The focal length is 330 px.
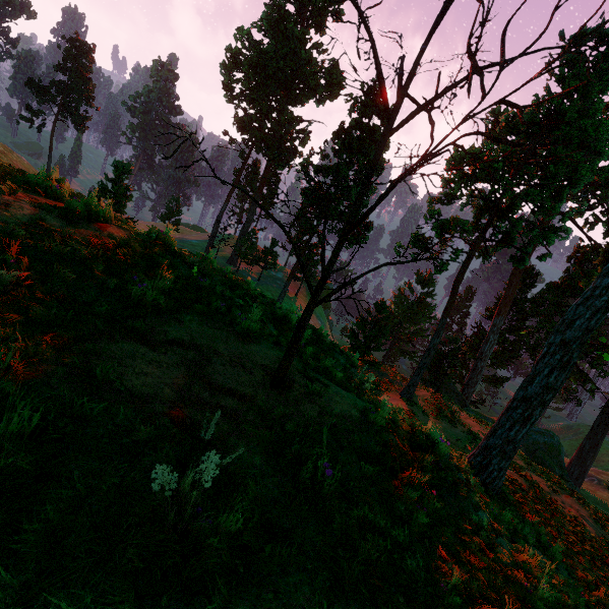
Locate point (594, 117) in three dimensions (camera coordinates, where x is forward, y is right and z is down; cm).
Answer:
(1749, 1598, -1031)

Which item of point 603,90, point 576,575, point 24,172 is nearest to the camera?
point 24,172

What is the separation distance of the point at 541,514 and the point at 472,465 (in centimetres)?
369

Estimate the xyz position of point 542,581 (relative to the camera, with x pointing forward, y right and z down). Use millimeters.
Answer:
(4443, 3243, 3769)

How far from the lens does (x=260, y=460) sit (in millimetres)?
3362

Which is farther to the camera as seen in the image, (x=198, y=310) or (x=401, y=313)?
(x=401, y=313)

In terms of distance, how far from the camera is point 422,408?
70.0 ft

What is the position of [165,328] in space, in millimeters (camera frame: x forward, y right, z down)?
(4493, -1905, 334)

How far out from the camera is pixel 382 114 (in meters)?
27.2

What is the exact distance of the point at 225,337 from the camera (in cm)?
510

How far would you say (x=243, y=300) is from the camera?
24.5 feet

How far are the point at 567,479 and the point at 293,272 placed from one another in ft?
95.4

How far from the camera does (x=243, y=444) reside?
135 inches

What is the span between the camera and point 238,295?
7.62m

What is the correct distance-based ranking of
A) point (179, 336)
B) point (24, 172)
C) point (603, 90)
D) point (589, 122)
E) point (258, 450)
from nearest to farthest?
1. point (258, 450)
2. point (179, 336)
3. point (24, 172)
4. point (589, 122)
5. point (603, 90)

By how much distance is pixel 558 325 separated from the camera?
10341 mm

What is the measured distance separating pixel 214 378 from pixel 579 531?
54.1 feet

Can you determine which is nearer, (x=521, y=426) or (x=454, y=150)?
(x=521, y=426)

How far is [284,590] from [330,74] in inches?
1717

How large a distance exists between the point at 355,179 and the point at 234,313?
1082 inches

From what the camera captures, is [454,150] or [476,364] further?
[476,364]

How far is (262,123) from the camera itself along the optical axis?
136 ft

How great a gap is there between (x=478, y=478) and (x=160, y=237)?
12.1 meters
